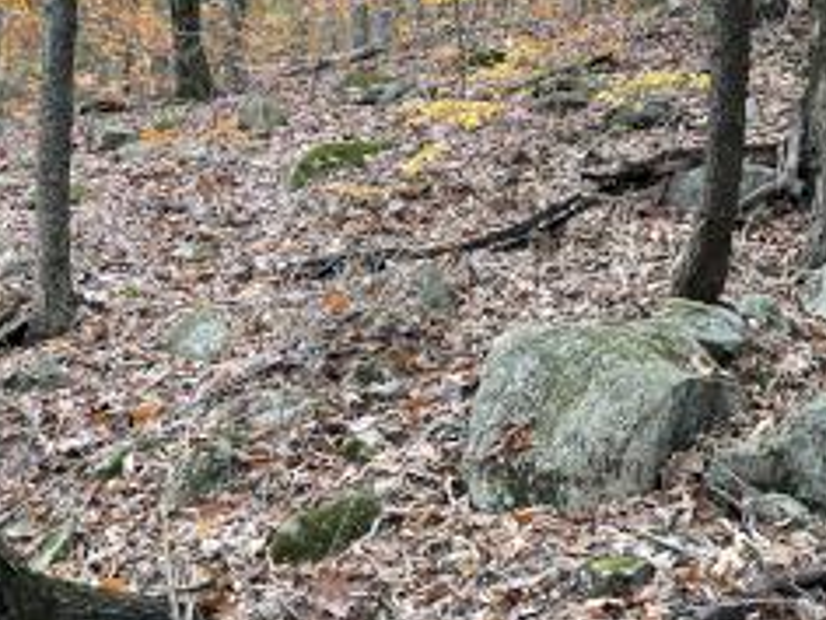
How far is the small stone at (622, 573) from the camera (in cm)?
442.2
